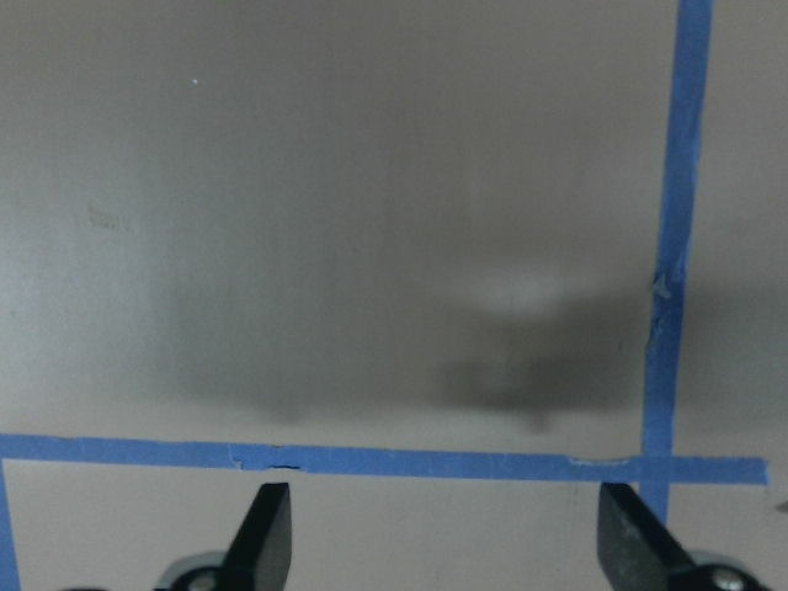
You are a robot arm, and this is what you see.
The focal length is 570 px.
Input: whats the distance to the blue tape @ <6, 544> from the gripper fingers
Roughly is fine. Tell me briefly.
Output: About 176 mm.
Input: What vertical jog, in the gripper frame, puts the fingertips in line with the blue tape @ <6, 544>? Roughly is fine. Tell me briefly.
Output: Go 43 mm down.
